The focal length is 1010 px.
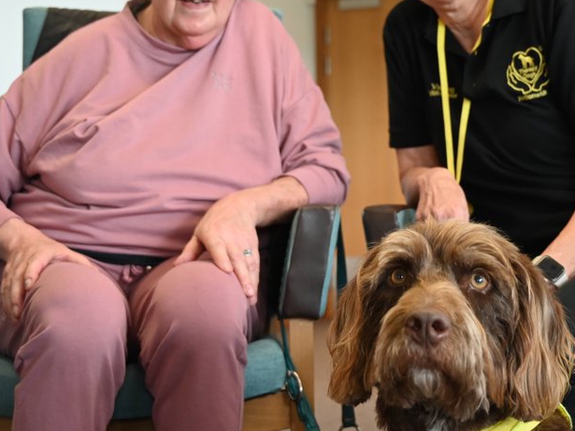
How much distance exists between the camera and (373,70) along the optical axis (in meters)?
8.87

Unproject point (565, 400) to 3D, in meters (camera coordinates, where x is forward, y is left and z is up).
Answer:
(1.45, -0.40, -0.27)

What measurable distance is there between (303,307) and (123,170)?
0.44 metres

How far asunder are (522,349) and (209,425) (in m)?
0.58

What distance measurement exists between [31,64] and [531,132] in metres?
1.14

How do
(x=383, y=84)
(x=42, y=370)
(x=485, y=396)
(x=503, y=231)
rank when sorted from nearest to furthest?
1. (x=485, y=396)
2. (x=42, y=370)
3. (x=503, y=231)
4. (x=383, y=84)

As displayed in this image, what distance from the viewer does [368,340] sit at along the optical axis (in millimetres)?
1350

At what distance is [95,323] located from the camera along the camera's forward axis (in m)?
1.66

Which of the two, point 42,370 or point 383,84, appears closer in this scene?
point 42,370

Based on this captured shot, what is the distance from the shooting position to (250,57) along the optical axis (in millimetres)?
2123

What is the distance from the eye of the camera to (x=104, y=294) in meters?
1.74

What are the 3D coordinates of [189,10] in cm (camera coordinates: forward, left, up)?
(207, 20, 42)

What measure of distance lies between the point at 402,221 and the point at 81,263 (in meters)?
0.62

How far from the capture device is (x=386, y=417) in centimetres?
130

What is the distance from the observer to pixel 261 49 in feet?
6.97

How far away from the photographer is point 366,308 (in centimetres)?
136

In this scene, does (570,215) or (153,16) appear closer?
(570,215)

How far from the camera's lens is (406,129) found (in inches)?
85.8

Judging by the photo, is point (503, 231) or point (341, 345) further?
point (503, 231)

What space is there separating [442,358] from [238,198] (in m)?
0.81

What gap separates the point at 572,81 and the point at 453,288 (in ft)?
2.34

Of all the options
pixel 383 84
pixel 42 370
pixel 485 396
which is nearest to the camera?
pixel 485 396

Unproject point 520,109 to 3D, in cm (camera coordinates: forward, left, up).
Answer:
(189, -45, 20)
